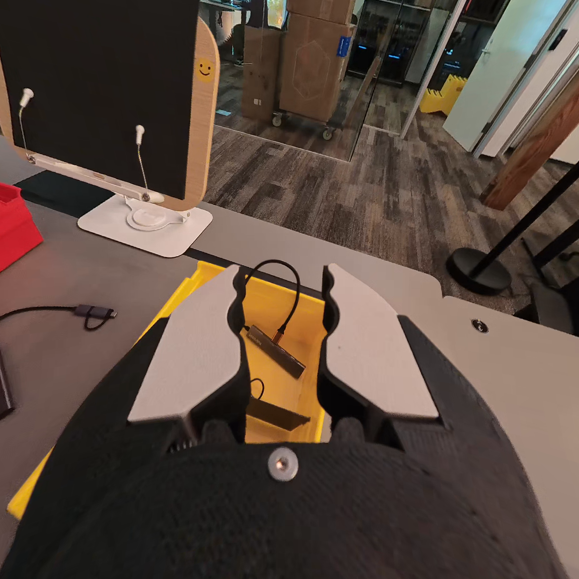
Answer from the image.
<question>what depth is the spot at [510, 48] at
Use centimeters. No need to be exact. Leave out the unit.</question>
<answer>291</answer>
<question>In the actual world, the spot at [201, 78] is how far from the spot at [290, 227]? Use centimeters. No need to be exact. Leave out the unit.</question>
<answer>148</answer>
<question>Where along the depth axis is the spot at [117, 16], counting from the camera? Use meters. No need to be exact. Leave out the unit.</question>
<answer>0.31</answer>
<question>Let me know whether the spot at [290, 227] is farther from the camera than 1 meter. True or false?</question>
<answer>True.</answer>
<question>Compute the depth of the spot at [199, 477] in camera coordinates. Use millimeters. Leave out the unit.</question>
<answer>49</answer>
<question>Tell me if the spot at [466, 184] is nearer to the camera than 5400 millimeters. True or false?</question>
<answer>True.</answer>
